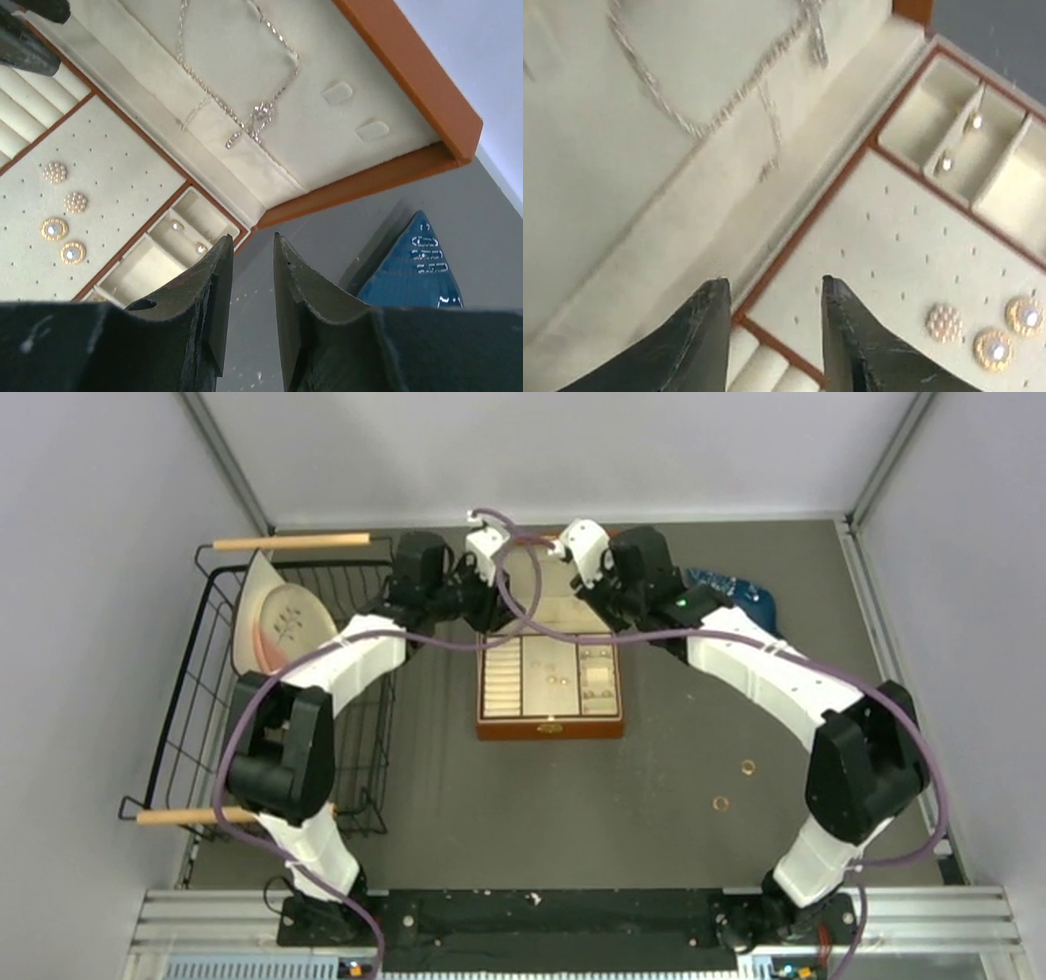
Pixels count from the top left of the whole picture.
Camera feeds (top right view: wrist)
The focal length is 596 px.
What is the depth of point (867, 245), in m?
0.240
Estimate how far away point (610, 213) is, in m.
0.176
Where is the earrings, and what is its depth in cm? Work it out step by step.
Pixel: (990, 336)
Endpoints: (987, 328), (998, 371)
Apparent size = sqrt((998 - 987)^2 + (371 - 328)^2) = 44 px
Actual size: about 1.7 cm
Distance = focal length * actual size / apparent size = 596 * 1.7 / 44 = 23.0 cm
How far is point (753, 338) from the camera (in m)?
0.227
